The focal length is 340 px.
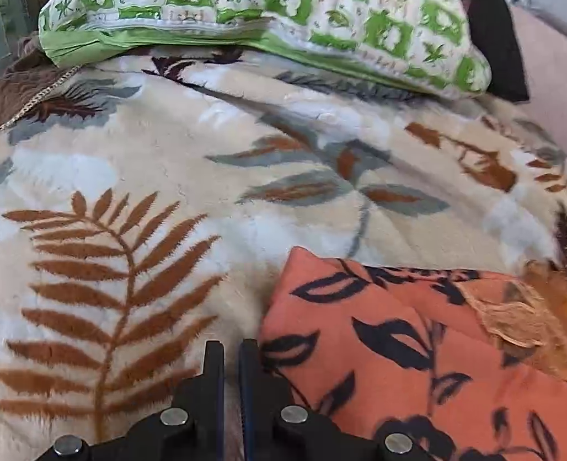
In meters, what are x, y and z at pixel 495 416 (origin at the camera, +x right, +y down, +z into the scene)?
(0.091, 0.071, 0.103)

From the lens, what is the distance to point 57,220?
0.175 metres

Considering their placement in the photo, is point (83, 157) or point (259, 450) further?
point (83, 157)

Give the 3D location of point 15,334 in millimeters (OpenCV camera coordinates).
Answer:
(-126, 48, 118)

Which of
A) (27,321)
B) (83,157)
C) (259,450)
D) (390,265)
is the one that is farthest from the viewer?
(83,157)

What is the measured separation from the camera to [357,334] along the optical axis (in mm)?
120

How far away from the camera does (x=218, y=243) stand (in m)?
0.171

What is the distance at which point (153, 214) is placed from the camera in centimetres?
18.5

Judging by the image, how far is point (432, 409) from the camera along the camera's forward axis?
100 millimetres

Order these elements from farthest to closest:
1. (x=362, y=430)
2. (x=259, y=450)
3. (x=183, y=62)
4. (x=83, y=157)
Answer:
(x=183, y=62)
(x=83, y=157)
(x=362, y=430)
(x=259, y=450)

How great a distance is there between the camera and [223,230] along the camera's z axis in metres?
0.179

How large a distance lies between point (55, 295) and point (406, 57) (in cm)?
34.3

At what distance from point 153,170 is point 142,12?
19.1 cm

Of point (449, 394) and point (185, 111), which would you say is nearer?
point (449, 394)

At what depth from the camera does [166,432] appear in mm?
64

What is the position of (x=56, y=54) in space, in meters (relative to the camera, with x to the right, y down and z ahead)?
(-0.251, -0.217, 0.291)

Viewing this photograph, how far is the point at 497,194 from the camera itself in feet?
0.781

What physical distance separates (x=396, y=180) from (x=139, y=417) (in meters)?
0.224

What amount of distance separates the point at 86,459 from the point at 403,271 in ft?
0.528

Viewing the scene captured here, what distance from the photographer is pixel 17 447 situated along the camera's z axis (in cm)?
7.9

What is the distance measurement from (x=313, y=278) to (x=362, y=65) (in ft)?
0.866

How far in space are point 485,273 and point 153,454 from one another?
0.195 metres

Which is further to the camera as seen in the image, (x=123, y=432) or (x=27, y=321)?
(x=27, y=321)
